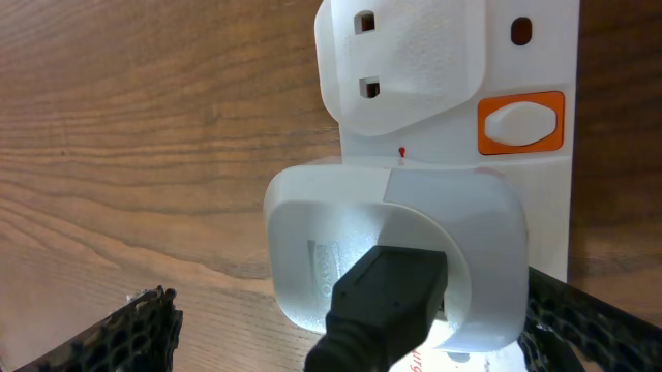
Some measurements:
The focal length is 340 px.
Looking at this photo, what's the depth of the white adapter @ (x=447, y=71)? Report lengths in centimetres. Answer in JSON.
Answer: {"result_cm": 8.8}
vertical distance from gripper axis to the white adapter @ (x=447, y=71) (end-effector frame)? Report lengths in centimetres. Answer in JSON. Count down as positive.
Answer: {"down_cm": -6.2}
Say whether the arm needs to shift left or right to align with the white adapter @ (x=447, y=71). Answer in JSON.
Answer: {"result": "right"}
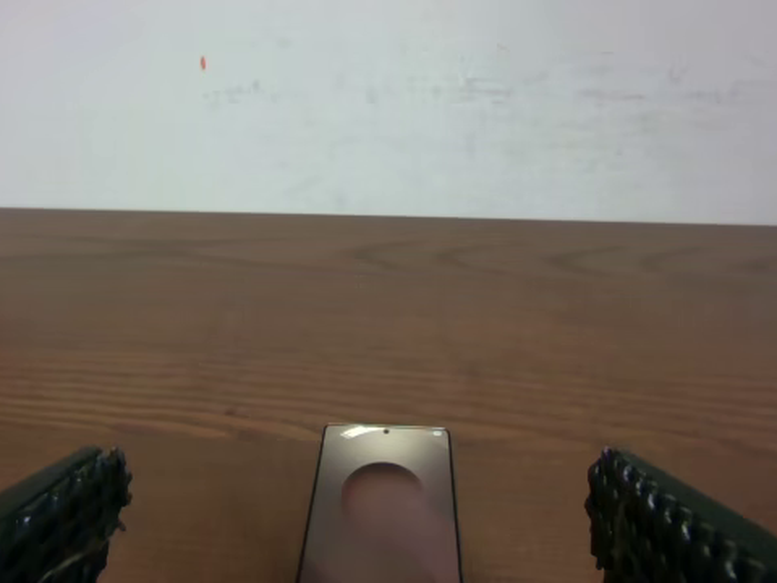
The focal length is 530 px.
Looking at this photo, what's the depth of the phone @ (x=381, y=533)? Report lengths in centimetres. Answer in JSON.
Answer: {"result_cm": 26.8}
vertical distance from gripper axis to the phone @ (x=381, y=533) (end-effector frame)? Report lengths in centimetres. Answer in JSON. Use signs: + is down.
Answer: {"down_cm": 15.7}
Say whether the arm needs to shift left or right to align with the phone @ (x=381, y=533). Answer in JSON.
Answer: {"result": "right"}
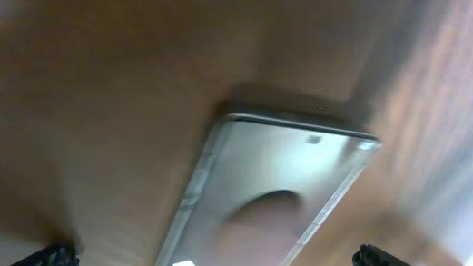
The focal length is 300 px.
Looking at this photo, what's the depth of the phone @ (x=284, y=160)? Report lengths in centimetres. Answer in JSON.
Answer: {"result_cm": 10.8}
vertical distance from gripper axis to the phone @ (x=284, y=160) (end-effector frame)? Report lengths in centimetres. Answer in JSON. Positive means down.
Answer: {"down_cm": -2.4}
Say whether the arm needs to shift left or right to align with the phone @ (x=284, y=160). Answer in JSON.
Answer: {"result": "right"}
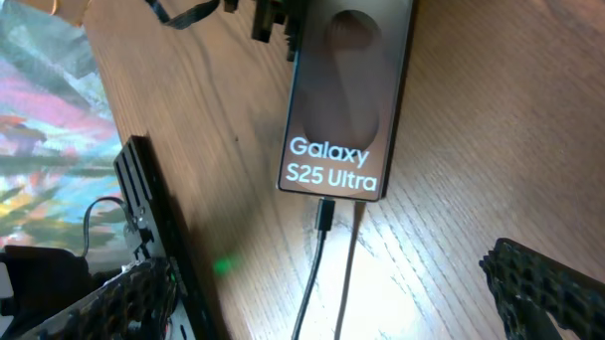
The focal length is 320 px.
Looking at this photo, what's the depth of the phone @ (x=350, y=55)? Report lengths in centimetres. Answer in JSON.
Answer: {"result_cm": 22.6}
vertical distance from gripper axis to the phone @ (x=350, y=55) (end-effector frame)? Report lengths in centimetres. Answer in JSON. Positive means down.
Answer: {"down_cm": -4.4}
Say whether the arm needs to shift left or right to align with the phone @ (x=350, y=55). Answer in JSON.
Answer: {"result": "right"}
